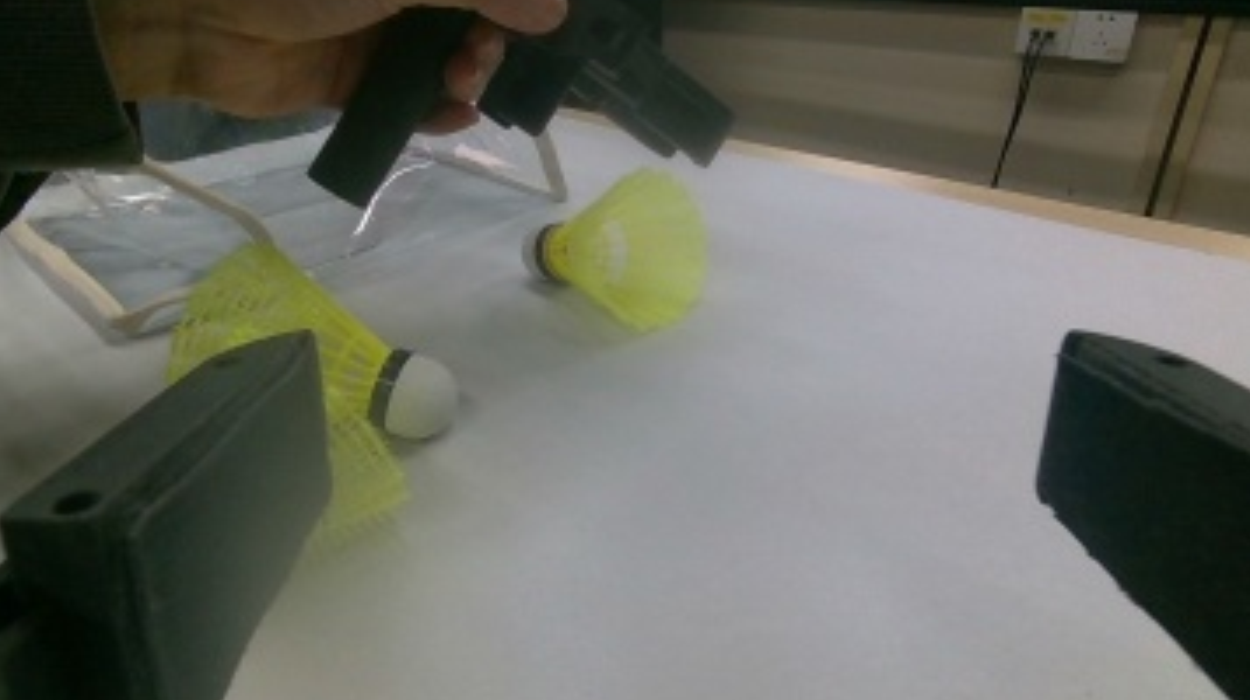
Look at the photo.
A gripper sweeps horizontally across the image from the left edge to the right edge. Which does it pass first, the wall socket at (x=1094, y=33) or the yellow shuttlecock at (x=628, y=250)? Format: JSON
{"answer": "the yellow shuttlecock"}
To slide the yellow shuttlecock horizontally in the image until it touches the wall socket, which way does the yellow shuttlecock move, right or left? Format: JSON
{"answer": "right"}
